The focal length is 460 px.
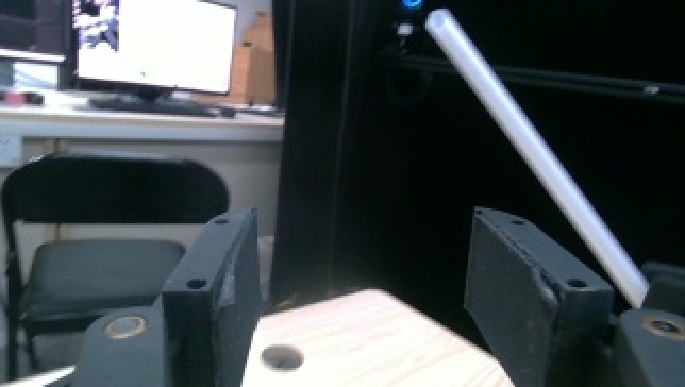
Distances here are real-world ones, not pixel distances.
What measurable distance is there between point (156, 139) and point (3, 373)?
2.731 ft

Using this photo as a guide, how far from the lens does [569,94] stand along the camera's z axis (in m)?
1.306

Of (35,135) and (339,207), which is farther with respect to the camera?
(339,207)

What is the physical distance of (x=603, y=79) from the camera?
118.9 centimetres

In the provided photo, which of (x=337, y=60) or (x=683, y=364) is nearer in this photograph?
(x=683, y=364)

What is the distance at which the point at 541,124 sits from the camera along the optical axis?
137.4 centimetres

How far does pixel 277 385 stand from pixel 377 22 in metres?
1.376

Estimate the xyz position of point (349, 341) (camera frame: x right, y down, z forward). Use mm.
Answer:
(9, 192, 592)

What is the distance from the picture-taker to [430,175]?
1703 mm

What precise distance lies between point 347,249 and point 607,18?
43.41 inches

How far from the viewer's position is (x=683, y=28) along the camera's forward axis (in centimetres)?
110.3

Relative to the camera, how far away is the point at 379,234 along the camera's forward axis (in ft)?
6.207

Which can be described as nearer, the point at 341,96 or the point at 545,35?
the point at 545,35

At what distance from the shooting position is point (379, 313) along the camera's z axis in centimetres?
67.8

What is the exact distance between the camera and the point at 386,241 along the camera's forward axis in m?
1.898

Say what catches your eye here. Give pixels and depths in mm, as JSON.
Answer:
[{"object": "tube", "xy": [535, 152], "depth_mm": 265}]

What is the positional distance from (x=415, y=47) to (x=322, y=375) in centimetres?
136.1

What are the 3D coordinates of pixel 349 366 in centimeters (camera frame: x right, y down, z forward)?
(0.8, 20.6, 53.9)
